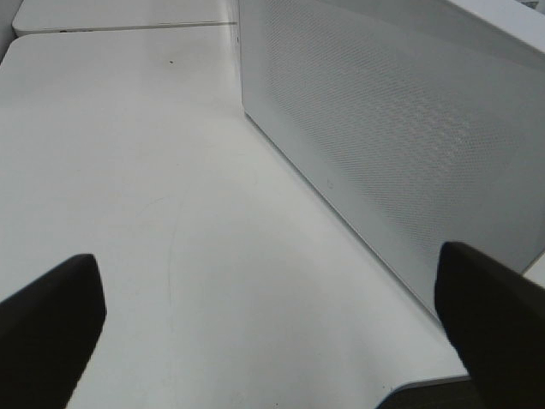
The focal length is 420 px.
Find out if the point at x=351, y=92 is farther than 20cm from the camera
Yes
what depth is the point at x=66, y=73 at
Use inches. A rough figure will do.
I'd estimate 23in.
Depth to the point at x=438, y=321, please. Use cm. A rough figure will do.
38cm, roughly.
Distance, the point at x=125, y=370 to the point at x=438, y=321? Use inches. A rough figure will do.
Looks like 11in.
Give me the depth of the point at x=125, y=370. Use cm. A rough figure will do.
The camera is 35cm from the point at x=125, y=370.
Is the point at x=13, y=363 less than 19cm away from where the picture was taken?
Yes
